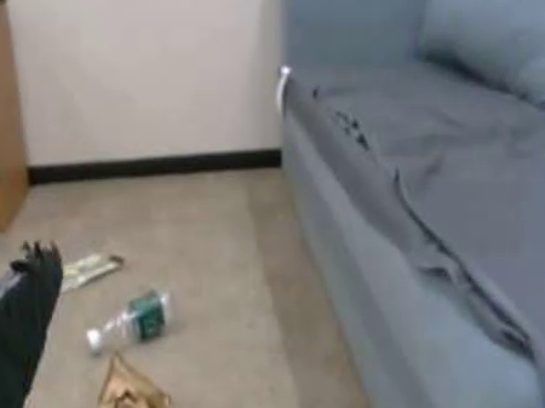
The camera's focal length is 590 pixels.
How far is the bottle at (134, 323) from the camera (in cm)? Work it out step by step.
Actual span ≈ 16.8 cm
Endpoints: (90, 346), (171, 305)
Span in pixels = √((171 − 90)² + (346 − 305)²) = 91 px
Distance = focal length × actual span / span in pixels = 590 × 16.8 / 91 = 108.9 cm
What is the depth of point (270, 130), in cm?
194.4
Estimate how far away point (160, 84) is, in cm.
186.1
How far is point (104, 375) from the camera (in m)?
1.081
